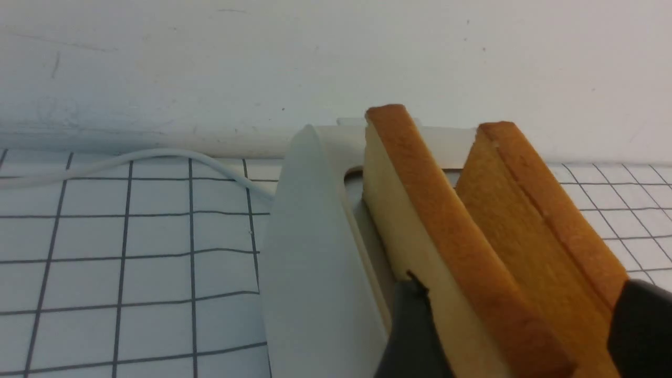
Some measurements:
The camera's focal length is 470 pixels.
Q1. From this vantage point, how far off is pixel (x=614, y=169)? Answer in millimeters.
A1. Approximately 581 mm

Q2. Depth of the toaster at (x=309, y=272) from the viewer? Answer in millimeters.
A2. Approximately 223 mm

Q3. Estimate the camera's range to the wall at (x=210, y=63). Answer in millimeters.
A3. Approximately 389 mm

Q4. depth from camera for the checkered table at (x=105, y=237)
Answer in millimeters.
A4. Approximately 355 mm

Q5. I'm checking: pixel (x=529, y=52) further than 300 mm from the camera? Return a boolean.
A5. True

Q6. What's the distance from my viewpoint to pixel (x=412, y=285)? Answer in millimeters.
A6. Approximately 109 mm

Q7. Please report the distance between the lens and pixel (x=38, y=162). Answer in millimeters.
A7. Approximately 390 mm

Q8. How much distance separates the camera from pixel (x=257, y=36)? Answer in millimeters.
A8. Approximately 377 mm

